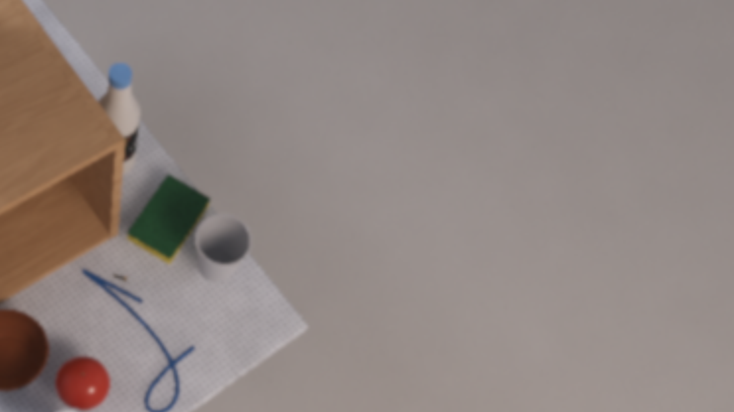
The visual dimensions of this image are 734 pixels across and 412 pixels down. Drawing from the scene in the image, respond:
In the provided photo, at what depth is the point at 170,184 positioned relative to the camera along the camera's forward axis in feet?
5.02

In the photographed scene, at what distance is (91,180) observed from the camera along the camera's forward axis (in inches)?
55.82

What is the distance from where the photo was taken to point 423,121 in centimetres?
277.2

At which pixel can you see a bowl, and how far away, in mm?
[6, 349], 1385 mm

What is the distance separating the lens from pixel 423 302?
2.55 meters

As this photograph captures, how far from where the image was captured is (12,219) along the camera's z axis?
1.46 meters

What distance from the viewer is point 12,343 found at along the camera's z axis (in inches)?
54.76

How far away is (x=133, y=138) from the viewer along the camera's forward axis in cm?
147.0

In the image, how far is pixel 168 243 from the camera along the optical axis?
1489 millimetres
